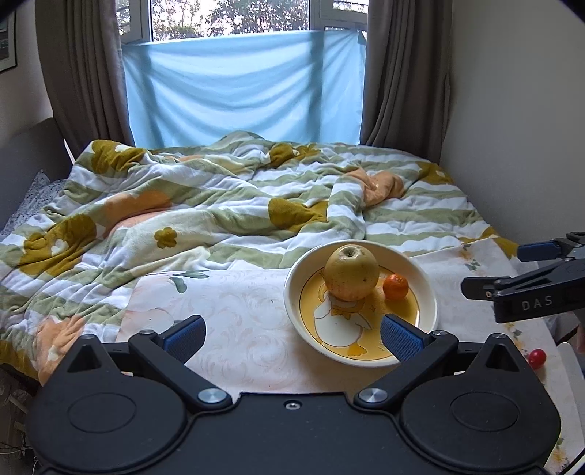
[request] What distance is pixel (456, 289) from the camera at?
[reply] 354 mm.
[request] What is the Euclidean distance between pixel (217, 408) and pixel (432, 111)?
[reply] 1475 mm.
[request] Pick the nearer of pixel (143, 382) and pixel (432, 111).
[reply] Pixel (143, 382).
[request] Is pixel (227, 375) farther from the camera than pixel (363, 124)?
[reply] No.
[request] How far would I have to move to get from pixel (144, 113) to pixel (143, 382) in a straight line?
[reply] 1570 mm.
[request] I wonder if pixel (217, 408) is further away from the camera than pixel (144, 113).
[reply] No.
